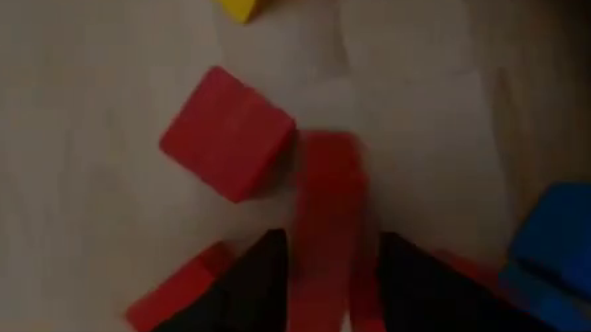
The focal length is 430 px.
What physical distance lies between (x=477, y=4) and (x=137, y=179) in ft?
0.447

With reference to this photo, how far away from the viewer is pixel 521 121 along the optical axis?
15.1 centimetres

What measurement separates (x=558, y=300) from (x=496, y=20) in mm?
94

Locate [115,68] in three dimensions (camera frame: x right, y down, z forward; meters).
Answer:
(-0.066, -0.036, 0.158)

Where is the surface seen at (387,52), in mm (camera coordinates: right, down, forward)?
(32, -40, 154)

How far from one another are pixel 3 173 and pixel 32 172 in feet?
0.038

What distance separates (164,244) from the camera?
0.156 m

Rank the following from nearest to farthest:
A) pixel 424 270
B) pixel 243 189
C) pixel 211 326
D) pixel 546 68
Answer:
pixel 211 326, pixel 424 270, pixel 243 189, pixel 546 68

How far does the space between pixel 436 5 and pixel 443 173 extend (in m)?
0.059

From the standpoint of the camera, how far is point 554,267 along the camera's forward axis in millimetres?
119

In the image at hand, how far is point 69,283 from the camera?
157mm

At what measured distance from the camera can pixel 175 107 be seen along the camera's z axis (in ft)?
0.510

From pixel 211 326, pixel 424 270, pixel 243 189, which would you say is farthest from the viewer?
pixel 243 189

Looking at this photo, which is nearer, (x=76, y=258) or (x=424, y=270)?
(x=424, y=270)

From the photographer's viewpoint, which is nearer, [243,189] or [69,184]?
[243,189]

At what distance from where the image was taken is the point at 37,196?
0.158 metres

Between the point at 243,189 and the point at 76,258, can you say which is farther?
the point at 76,258

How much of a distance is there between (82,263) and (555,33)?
0.615 ft

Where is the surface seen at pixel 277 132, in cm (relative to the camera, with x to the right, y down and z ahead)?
(-0.5, -1.0, 12.6)

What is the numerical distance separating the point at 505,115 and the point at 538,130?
1.2 centimetres

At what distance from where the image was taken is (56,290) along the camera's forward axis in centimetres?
15.7

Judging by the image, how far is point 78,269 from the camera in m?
0.157

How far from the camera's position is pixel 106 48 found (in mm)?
159
